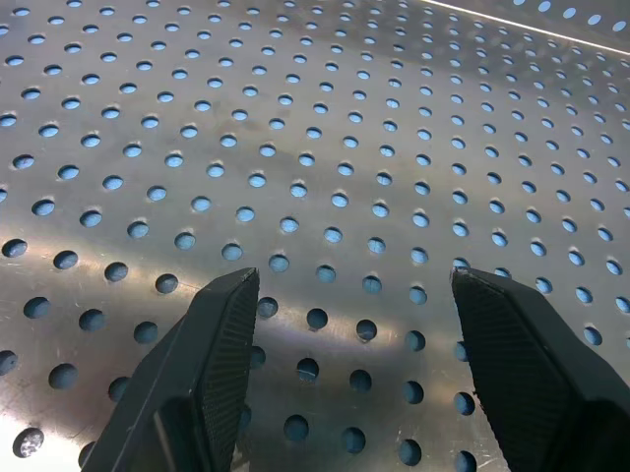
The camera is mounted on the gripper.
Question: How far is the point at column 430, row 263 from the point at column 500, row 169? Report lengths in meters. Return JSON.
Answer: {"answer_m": 0.067}

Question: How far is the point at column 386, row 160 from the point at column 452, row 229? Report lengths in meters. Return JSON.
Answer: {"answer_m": 0.039}

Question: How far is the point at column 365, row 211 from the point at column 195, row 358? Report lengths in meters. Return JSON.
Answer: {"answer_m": 0.095}

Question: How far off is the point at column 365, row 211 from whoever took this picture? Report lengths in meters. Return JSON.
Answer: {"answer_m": 0.145}

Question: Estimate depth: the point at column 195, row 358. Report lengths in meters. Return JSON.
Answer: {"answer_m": 0.063}

